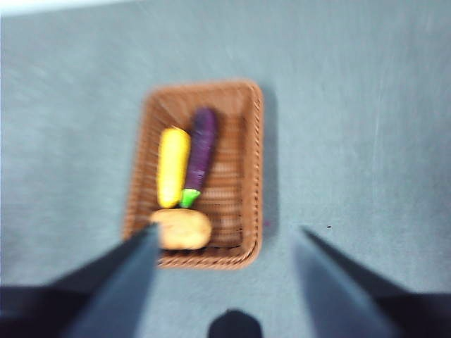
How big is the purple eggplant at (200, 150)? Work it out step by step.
Actual span ~ 15.8 cm
Endpoints: (190, 205), (208, 108)
Span in the image = sqrt((208 - 190)**2 + (205 - 108)**2) = 99 px
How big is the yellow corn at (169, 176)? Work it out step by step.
Actual span ~ 12.5 cm
Endpoints: (165, 208), (177, 128)
Span in the image = sqrt((177 - 165)**2 + (208 - 128)**2) = 81 px
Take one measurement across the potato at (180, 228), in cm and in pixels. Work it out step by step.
Actual span ~ 5.4 cm
Endpoints: (180, 209), (180, 248)
Span in the image = 248 - 209 = 39 px
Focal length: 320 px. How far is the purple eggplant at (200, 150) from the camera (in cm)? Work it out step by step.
Distance from the camera = focal length * actual span / span in the image = 320 * 15.8 / 99 = 51.1 cm
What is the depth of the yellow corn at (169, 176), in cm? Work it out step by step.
Distance from the camera = focal length * actual span / span in the image = 320 * 12.5 / 81 = 49.4 cm
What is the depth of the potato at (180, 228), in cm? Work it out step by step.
Distance from the camera = focal length * actual span / span in the image = 320 * 5.4 / 39 = 44.3 cm
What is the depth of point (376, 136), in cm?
50.2
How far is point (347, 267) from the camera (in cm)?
7.7
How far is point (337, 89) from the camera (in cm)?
55.0
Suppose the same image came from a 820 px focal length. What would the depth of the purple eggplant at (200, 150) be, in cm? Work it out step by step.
Distance from the camera = focal length * actual span / span in the image = 820 * 15.8 / 99 = 130.9 cm
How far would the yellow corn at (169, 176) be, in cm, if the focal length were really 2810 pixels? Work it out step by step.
Distance from the camera = focal length * actual span / span in the image = 2810 * 12.5 / 81 = 433.6 cm
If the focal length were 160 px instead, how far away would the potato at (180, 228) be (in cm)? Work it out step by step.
Distance from the camera = focal length * actual span / span in the image = 160 * 5.4 / 39 = 22.2 cm
